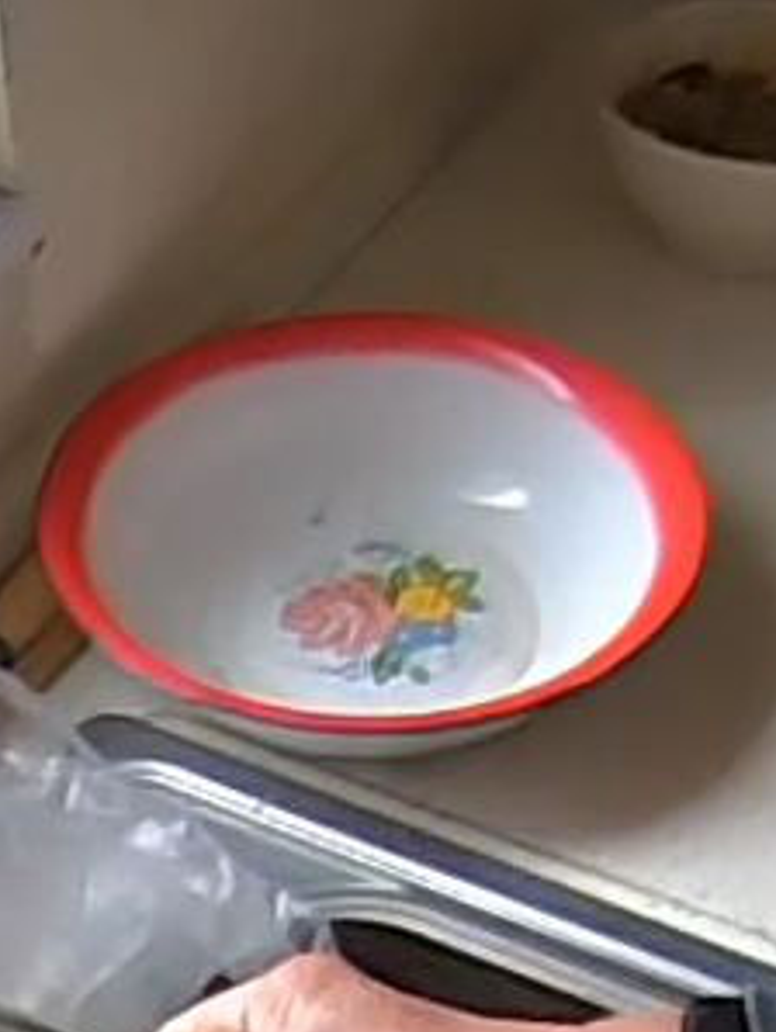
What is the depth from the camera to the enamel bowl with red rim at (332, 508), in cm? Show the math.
Edge pixels: (37, 534), (711, 534)
Physical span parallel to the image plane: about 25.6 cm
Apparent span = 711 - 37 = 674 px
Focal length: about 2180 px
Distance from the camera = focal length * physical span / apparent span = 2180 * 25.6 / 674 = 82.8 cm
